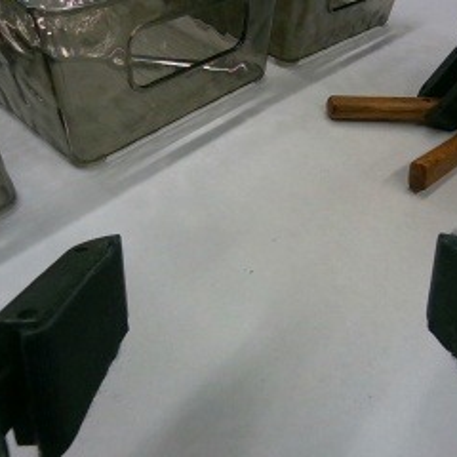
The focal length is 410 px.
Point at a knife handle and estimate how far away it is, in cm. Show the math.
Pixel: (347, 109)
Opposite edges: (328, 107), (429, 110)
Span in the image = sqrt((429 - 328)^2 + (110 - 107)^2) = 101 px
Real span: about 6.4 cm
Distance from the camera = focal length * real span / span in the image = 410 * 6.4 / 101 = 26.0 cm
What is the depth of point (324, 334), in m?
0.160
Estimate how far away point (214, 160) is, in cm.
22.4
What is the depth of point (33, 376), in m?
0.062
